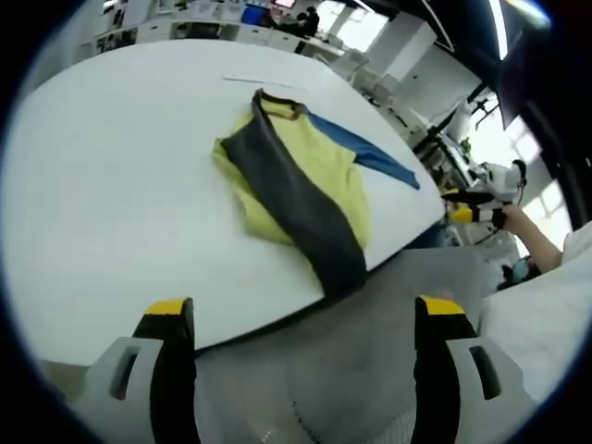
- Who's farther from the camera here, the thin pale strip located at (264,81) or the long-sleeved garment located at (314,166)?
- The thin pale strip sits farther back.
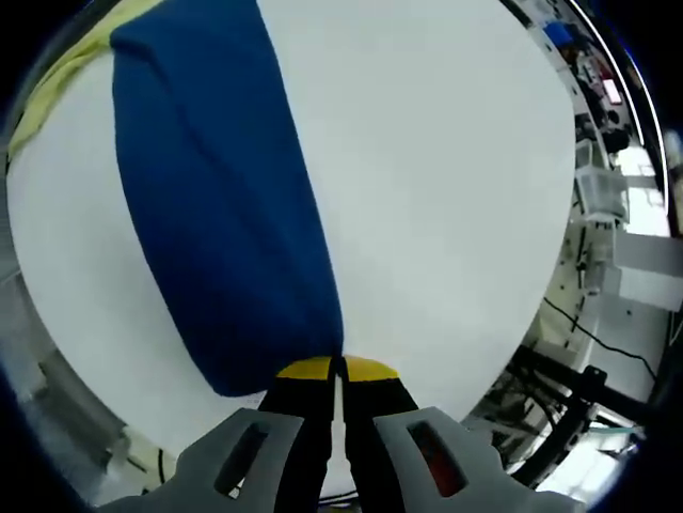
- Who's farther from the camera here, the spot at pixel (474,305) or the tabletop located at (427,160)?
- The spot at pixel (474,305) sits farther back.
